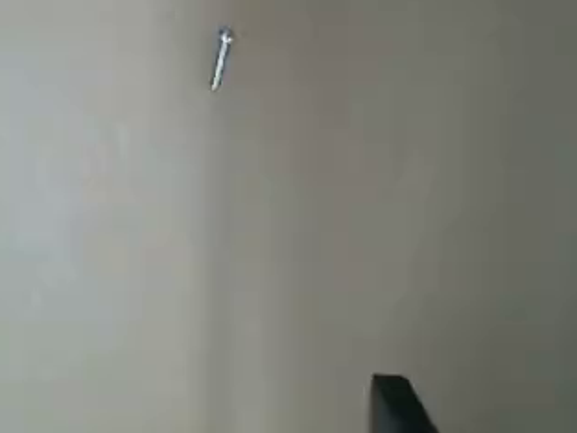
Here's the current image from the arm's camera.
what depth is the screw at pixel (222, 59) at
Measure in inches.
It's roughly 16.5 inches from the lens.
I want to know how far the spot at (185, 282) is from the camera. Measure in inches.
It's 18.5 inches away.
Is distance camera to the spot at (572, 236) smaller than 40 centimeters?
Nope
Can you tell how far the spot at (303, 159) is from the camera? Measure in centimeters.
I'd estimate 45.0 centimeters.
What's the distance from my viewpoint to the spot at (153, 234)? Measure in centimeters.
45.5 centimeters, roughly.
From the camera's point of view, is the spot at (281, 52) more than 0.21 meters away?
Yep
